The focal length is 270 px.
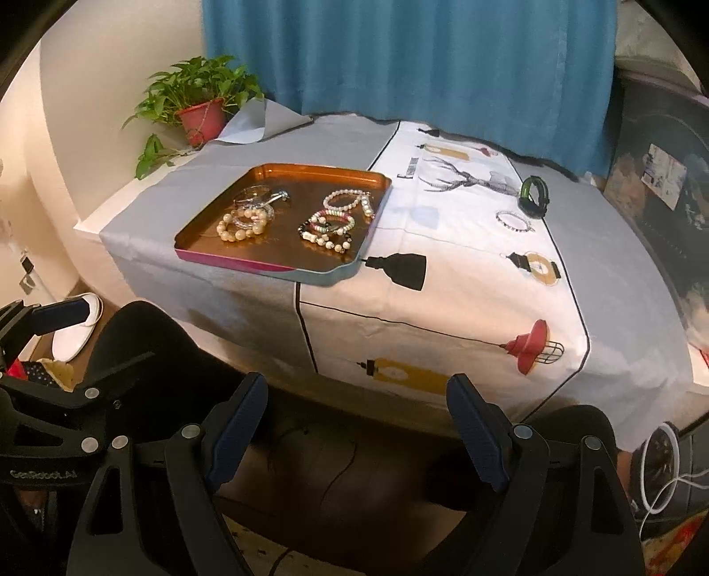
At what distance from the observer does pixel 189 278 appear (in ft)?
1.058

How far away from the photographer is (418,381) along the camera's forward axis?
1.040 feet

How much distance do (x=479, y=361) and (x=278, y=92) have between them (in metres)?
0.885

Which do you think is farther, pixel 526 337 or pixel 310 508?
pixel 310 508

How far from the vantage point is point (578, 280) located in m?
0.280

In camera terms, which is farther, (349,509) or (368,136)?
(368,136)

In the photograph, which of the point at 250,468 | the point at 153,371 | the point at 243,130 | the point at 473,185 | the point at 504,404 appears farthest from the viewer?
the point at 243,130

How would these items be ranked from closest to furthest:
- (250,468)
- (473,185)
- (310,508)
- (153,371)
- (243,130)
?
(153,371)
(473,185)
(310,508)
(250,468)
(243,130)

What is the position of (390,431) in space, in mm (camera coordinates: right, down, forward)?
(91, 347, 655)

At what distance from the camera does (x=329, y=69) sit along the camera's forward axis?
590 millimetres

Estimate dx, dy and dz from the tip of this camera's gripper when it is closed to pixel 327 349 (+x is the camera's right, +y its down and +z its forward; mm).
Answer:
(-36, 25, 203)

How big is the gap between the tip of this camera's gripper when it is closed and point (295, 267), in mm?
153

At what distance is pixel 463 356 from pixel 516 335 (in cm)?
6.0

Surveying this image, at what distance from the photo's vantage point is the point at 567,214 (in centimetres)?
40.4

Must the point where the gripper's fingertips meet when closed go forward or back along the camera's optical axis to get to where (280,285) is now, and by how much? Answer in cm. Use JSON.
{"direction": "forward", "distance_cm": 14.8}

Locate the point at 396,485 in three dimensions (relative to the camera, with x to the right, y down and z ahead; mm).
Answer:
(102, 463, 560)

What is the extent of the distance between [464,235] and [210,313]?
38.0cm

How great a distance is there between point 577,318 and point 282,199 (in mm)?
426

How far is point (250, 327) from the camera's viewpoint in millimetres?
358

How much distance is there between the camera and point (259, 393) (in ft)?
0.335

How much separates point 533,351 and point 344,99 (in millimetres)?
840

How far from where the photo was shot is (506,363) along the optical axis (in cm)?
24.9

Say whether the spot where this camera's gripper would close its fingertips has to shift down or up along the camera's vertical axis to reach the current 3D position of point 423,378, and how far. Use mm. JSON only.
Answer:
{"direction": "down", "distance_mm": 58}

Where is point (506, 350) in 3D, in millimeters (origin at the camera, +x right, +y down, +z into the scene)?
(150, 51, 239)

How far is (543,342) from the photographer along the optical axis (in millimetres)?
223

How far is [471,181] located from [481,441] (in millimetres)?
489
